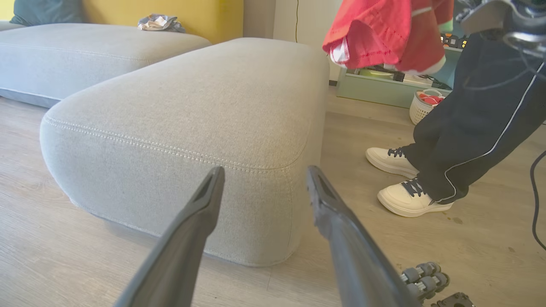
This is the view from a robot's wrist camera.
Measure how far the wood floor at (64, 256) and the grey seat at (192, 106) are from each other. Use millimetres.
511mm
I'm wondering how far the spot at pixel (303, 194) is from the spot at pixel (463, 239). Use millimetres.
655mm
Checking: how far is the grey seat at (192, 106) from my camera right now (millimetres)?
387mm
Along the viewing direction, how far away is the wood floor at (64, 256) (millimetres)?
487mm
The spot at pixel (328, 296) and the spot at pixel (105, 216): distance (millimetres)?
539mm
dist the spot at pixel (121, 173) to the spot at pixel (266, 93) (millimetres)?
315mm
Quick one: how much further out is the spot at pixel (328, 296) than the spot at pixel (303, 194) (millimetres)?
123mm
